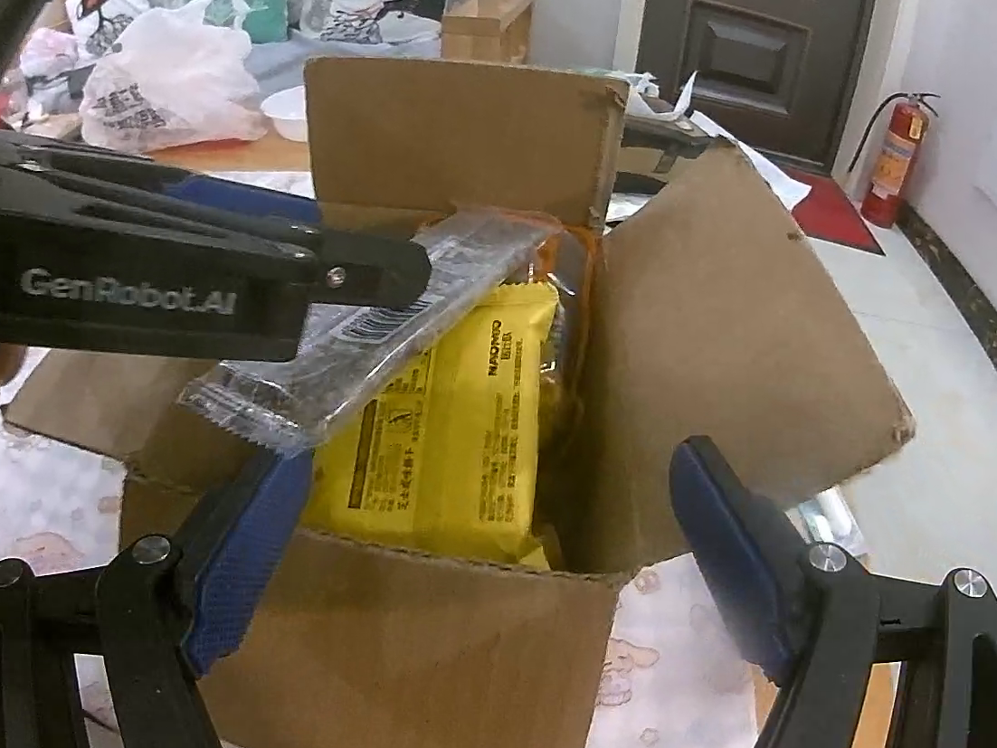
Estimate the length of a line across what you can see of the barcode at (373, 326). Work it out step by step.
Real size ≈ 2.2 cm
Edges: (337, 334), (415, 317)
Size in the image = sqrt((415 - 337)^2 + (334 - 317)^2) = 80 px
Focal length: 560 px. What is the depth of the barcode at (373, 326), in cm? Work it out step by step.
Depth = focal length * real size / size in the image = 560 * 2.2 / 80 = 15.4 cm
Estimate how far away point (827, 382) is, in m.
0.107
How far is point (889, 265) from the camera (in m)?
1.412
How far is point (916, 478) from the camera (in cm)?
79.8
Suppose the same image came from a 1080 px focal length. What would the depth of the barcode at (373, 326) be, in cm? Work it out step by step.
Depth = focal length * real size / size in the image = 1080 * 2.2 / 80 = 29.7 cm
